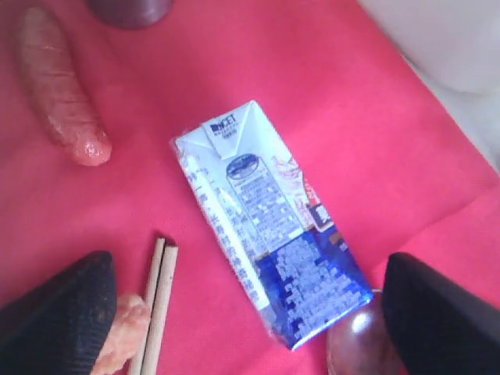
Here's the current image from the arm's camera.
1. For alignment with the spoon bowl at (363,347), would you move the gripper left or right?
right
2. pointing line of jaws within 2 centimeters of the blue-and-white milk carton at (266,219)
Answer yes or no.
yes
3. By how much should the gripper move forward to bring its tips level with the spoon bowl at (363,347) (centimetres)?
4.9 centimeters
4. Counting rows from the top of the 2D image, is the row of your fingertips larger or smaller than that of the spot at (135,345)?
smaller
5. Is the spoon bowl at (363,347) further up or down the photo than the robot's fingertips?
down
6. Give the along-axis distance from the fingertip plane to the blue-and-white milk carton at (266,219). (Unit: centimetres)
4.7 centimeters
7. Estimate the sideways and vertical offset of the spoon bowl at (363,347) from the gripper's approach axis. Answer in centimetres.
right by 5.6 centimeters, then down by 7.5 centimeters
